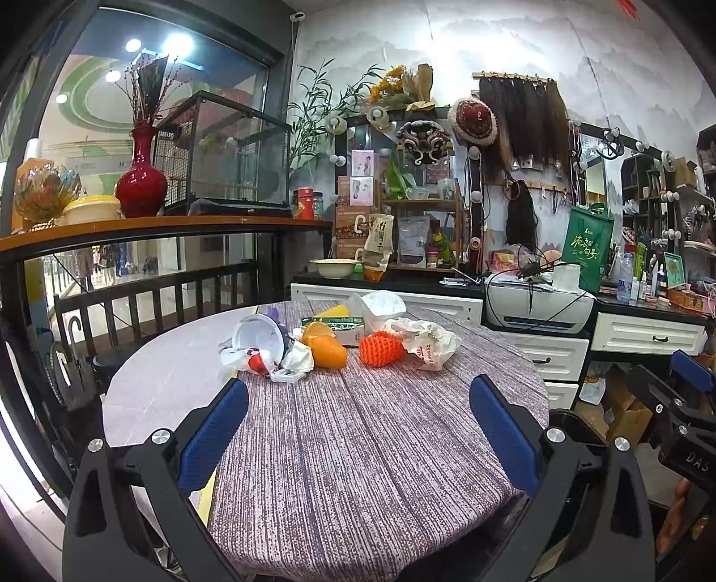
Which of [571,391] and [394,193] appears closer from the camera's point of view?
[571,391]

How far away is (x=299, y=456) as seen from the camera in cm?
23.2

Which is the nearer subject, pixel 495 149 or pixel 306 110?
pixel 495 149

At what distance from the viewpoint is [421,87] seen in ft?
3.453

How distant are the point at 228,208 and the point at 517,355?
989 mm

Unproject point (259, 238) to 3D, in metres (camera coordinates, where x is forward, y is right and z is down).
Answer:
(1.637, -0.628, -0.397)

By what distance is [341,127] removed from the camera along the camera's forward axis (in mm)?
1280

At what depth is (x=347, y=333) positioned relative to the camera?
48.3cm

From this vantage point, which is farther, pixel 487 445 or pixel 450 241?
pixel 450 241

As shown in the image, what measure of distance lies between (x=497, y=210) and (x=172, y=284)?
1.664m

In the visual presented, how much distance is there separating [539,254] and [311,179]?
1300 mm

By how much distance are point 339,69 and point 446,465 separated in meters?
1.827

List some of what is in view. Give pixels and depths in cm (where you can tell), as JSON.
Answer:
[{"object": "orange foam net", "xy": [381, 349]}, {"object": "white plastic tray", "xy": [381, 307]}, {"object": "round table", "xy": [358, 470], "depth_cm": 21.6}, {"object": "crumpled paper bag", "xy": [425, 343], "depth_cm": 39.0}, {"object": "tipped white cup", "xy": [260, 334], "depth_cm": 39.1}, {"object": "flat green box", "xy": [334, 323], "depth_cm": 49.2}]

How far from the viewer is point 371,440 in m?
0.260

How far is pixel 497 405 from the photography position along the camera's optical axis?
83 mm

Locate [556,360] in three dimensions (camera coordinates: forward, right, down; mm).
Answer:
(800, 726, 217)

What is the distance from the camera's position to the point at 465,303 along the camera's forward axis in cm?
90.0

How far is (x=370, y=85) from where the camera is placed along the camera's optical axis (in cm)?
116.1
